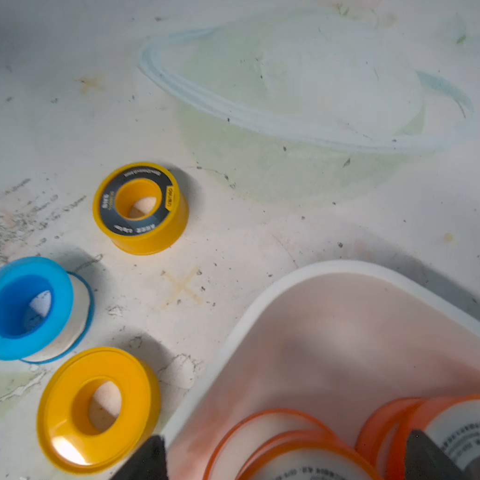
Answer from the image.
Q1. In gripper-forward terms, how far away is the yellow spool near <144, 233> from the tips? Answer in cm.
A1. 11.4 centimeters

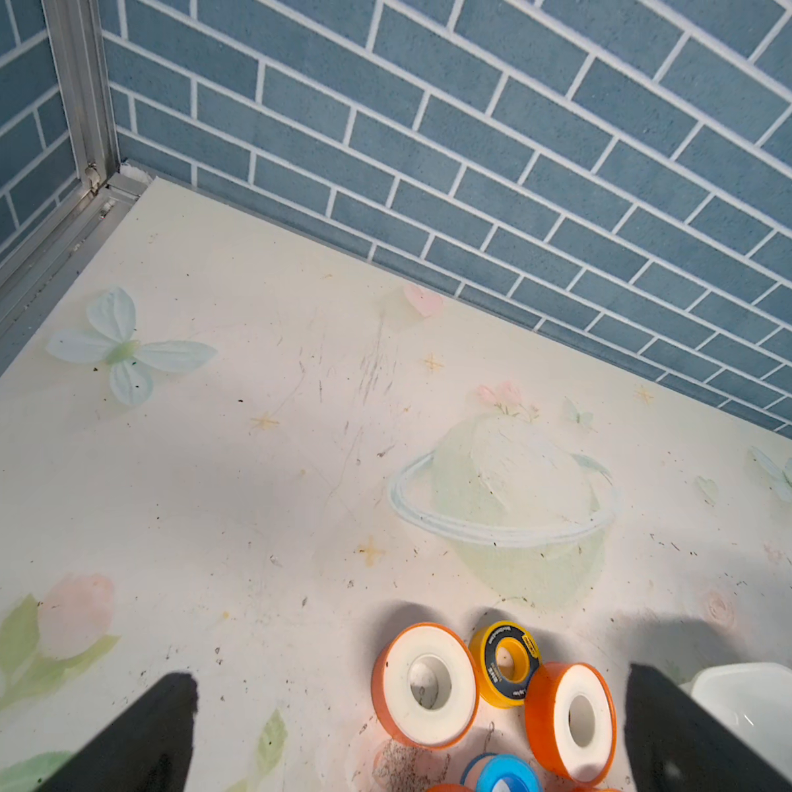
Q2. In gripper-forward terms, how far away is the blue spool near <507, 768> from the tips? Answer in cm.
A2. 10.7 centimeters

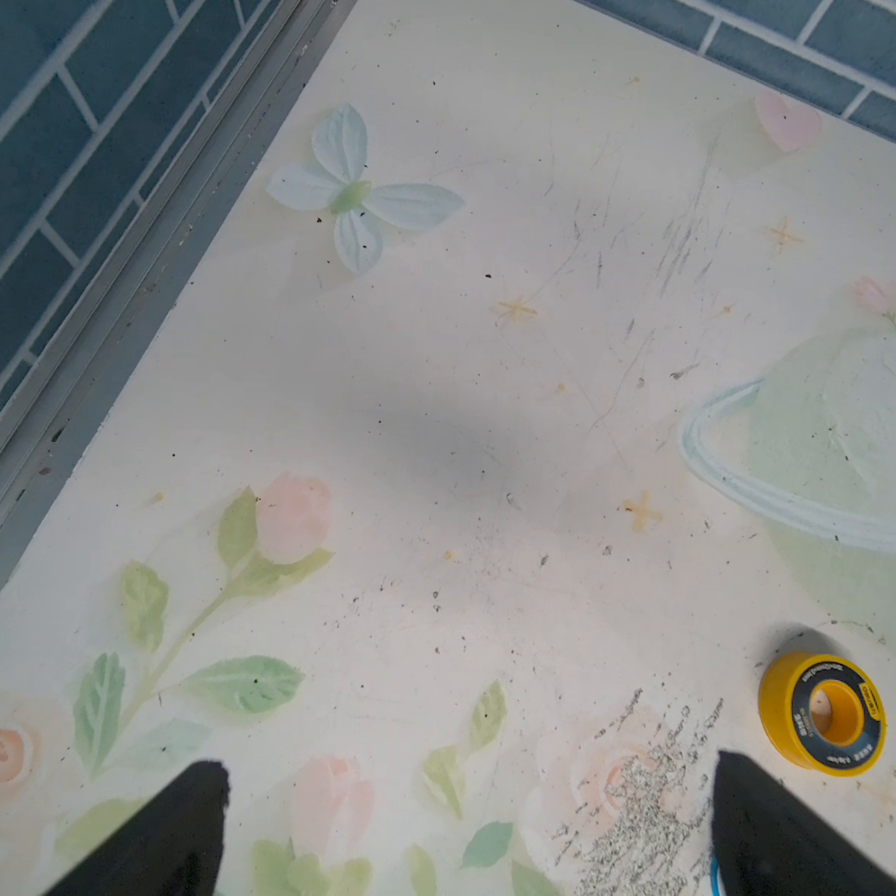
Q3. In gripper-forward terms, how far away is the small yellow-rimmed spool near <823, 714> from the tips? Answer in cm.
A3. 12.0 centimeters

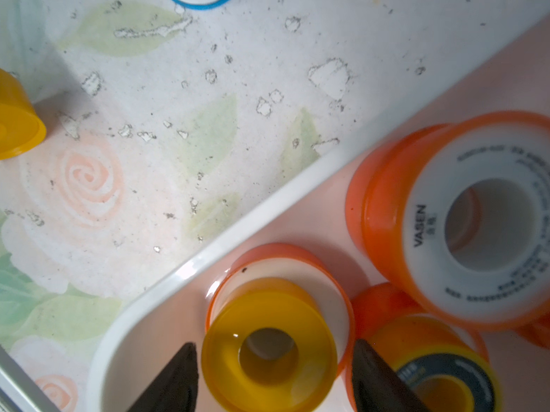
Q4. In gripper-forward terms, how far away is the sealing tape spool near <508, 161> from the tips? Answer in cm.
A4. 1.3 centimeters

